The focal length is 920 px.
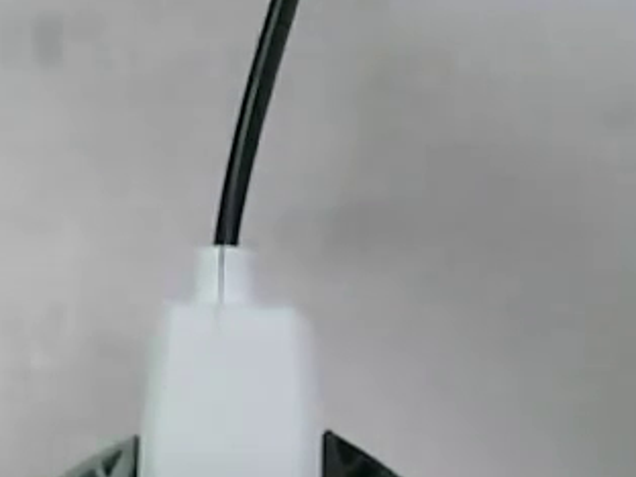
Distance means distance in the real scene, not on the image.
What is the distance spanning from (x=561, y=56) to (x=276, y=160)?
0.171ft

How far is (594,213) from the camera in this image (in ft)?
0.548

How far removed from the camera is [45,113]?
0.176 meters

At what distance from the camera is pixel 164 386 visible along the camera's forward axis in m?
0.111

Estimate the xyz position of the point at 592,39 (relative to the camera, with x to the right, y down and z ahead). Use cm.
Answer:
(4.6, -3.3, 16.6)

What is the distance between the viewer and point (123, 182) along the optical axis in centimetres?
17.5

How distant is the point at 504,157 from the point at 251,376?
3.00 inches

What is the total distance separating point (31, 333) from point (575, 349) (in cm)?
10.3

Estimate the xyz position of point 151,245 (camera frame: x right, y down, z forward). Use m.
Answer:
(-0.032, 0.001, 0.175)

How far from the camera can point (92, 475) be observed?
0.110 meters

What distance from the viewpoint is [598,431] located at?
0.553ft

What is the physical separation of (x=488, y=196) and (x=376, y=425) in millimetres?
46

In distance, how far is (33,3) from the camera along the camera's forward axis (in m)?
0.176

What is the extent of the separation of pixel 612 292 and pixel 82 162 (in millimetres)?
100

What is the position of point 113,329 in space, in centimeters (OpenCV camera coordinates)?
(-4.0, 1.8, 17.7)

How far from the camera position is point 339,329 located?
0.566 ft

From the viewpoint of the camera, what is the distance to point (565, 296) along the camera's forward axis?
168 mm
